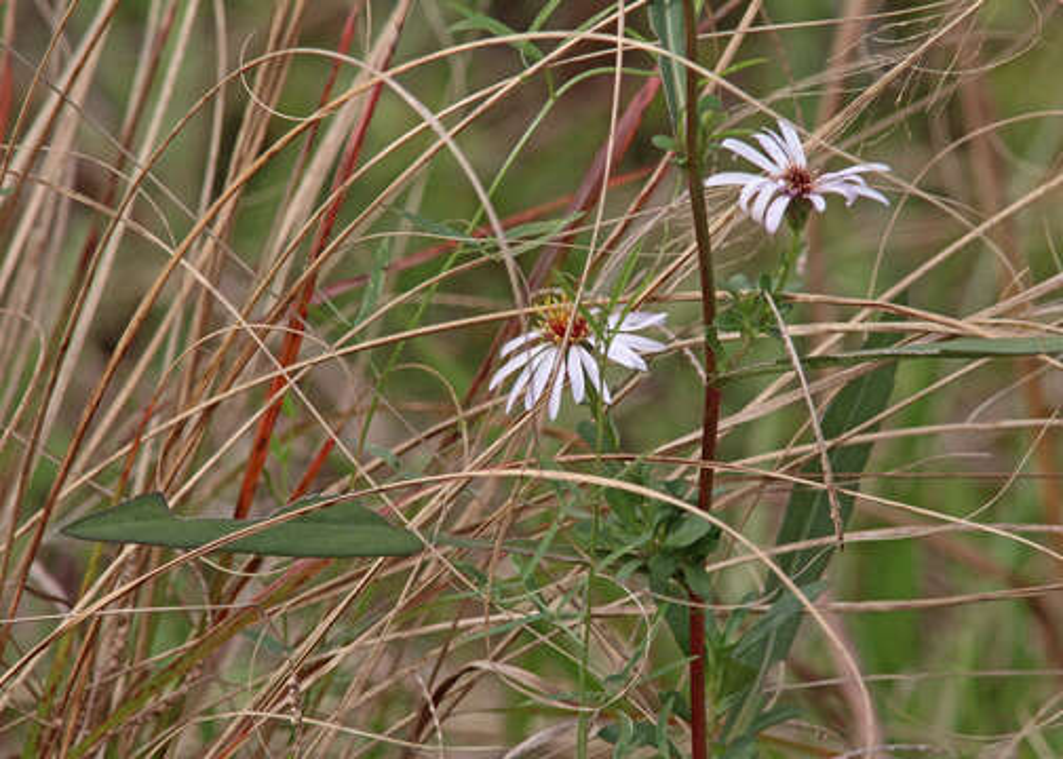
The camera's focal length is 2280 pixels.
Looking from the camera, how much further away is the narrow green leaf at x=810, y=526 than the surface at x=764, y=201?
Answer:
7.3 centimetres
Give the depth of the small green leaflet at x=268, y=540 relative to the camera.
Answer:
40.4 centimetres
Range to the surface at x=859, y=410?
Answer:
45.1 centimetres
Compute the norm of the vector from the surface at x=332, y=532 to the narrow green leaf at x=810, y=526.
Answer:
10.6 centimetres
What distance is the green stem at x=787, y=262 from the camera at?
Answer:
38.6 centimetres
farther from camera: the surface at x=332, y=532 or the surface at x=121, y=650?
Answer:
the surface at x=121, y=650
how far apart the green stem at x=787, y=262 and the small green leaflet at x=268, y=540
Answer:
10.4 centimetres
